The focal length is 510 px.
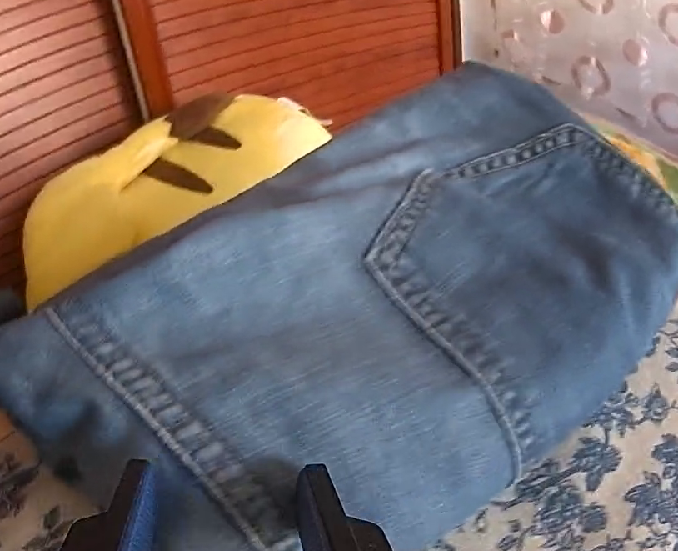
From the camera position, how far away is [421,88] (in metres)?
0.257

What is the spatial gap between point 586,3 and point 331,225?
1871 millimetres

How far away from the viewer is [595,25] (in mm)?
1514

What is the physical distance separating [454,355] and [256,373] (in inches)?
2.32

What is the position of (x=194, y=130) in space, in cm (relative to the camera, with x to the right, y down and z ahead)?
(-15.1, -16.2, 53.3)

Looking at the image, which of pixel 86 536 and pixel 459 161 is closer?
pixel 86 536

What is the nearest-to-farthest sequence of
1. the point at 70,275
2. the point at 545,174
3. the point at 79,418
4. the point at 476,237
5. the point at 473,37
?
the point at 79,418 → the point at 476,237 → the point at 545,174 → the point at 70,275 → the point at 473,37

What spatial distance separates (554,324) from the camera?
16.0 centimetres

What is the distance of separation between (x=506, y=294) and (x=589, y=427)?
0.066m

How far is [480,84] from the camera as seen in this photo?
243 mm

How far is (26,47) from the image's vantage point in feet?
1.611

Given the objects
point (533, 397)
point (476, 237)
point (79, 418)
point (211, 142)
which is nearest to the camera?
point (79, 418)

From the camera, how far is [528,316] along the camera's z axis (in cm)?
16.1

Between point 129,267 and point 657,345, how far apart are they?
0.747 ft

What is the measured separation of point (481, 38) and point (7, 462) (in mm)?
2135

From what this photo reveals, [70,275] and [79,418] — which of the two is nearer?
[79,418]

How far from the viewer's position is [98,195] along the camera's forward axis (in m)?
0.467

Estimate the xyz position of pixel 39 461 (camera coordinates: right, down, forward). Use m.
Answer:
(-0.117, 0.073, 0.169)

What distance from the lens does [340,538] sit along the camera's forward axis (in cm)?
8.5

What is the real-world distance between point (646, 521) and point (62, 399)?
0.196 meters

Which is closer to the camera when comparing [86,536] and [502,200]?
[86,536]

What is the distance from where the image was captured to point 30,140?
1.767 ft

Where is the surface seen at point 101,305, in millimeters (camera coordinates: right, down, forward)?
(-69, 8, 138)
